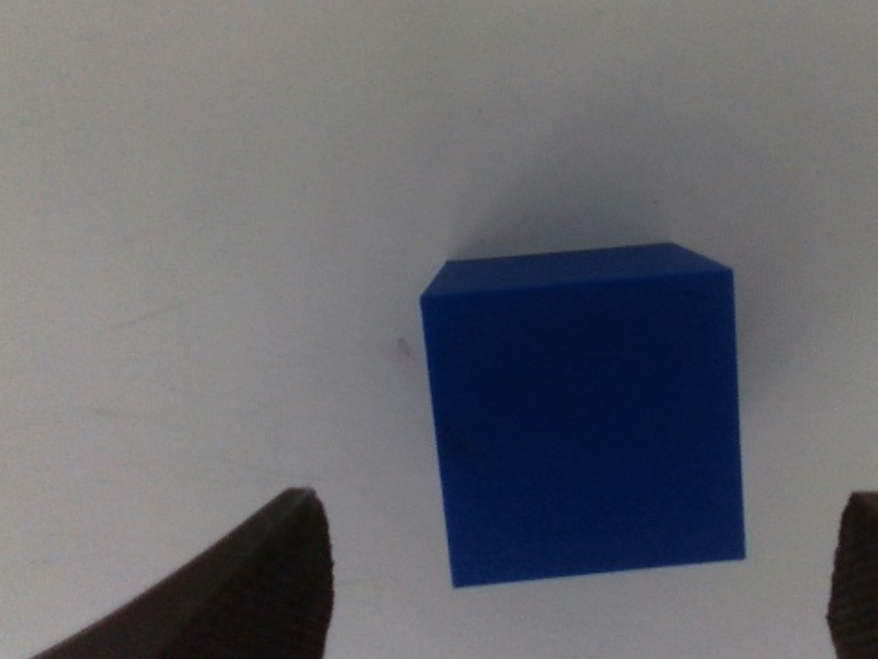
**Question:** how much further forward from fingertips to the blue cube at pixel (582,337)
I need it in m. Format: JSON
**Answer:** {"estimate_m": 0.021}

